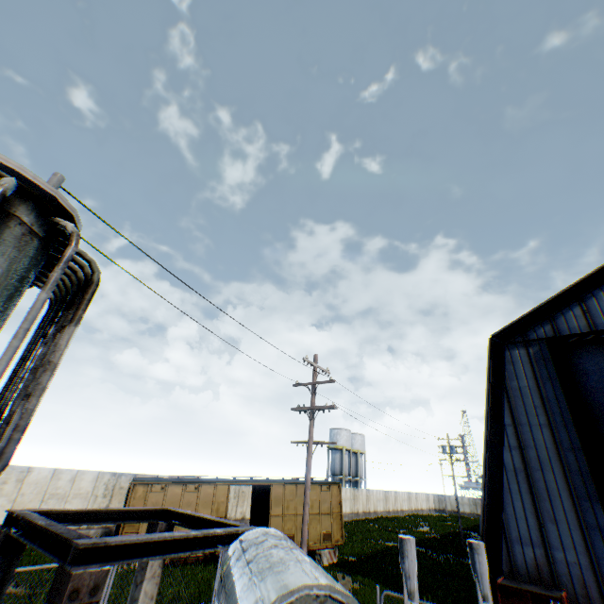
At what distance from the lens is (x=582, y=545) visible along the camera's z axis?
11109 millimetres

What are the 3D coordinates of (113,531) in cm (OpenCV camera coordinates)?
(-1168, 1426, 1873)

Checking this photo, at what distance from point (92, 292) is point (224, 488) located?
1757cm

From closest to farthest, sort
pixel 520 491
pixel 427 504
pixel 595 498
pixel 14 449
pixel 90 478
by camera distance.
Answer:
pixel 14 449, pixel 595 498, pixel 520 491, pixel 90 478, pixel 427 504

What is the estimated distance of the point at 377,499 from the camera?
46.8 meters

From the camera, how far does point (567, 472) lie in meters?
12.2

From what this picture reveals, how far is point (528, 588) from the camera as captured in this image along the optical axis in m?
10.4

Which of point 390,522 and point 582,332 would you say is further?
point 390,522

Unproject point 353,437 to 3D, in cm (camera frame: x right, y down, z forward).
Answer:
(1003, 2642, 5891)

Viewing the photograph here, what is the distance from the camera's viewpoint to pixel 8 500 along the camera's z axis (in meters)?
15.5

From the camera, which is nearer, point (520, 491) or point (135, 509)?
point (135, 509)

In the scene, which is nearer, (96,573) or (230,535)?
(96,573)

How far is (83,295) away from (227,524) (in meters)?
3.86

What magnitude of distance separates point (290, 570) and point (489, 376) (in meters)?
16.3

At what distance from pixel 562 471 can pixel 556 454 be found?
62 centimetres

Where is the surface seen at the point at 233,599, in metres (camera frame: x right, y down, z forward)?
(-0.42, 1.84, 1.86)

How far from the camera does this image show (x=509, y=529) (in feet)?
40.7

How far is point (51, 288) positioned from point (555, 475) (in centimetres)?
1742

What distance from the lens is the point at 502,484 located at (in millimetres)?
13062

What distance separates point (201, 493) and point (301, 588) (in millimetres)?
18484

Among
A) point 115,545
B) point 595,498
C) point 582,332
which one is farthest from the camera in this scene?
point 582,332

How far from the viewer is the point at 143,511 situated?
521cm

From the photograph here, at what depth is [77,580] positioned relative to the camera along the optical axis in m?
2.64
